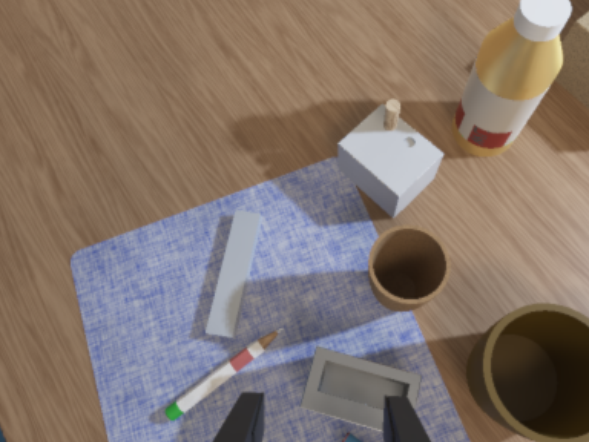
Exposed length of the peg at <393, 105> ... 28mm
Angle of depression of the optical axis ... 69 degrees
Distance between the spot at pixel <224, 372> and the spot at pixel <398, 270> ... 152mm
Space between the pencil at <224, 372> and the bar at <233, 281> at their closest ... 11mm
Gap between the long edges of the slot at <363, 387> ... 19mm
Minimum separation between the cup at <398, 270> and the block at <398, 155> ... 36mm
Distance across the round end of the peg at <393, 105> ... 11mm
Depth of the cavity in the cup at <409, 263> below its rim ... 79mm
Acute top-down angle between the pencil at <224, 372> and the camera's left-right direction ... 36 degrees
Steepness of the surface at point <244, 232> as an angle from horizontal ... 0 degrees
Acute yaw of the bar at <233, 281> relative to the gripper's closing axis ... 82 degrees
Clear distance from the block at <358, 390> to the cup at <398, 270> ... 38mm
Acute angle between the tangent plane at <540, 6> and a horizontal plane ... 0 degrees
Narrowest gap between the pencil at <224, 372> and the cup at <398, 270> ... 74mm
